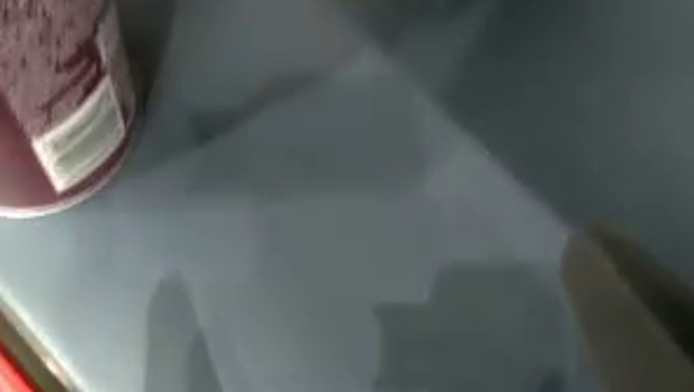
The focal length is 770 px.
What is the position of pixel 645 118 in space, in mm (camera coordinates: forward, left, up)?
(264, -93, 24)

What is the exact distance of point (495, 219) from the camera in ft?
0.793

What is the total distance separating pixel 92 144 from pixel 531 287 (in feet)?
0.440

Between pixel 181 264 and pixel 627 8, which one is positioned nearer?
pixel 181 264

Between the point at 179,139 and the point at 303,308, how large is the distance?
65 millimetres

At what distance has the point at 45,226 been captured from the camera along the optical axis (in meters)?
0.219

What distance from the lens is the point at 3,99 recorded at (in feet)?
0.541

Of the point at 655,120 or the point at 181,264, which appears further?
the point at 655,120

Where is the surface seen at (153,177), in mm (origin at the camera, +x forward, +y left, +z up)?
(229, 59, 6)

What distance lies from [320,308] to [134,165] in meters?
0.071

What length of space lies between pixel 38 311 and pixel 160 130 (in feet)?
0.220

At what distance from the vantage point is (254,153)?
237 millimetres

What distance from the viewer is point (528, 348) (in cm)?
22.9

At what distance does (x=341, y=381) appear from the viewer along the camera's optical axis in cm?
21.5

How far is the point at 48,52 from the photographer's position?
16.4cm

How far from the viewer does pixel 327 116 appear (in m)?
0.245

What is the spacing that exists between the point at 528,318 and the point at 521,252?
0.020 metres

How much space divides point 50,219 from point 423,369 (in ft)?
0.389

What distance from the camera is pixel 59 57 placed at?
0.553 ft

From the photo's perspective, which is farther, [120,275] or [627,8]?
[627,8]

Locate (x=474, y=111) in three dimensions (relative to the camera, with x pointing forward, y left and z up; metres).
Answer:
(0.254, -0.039, 0.026)
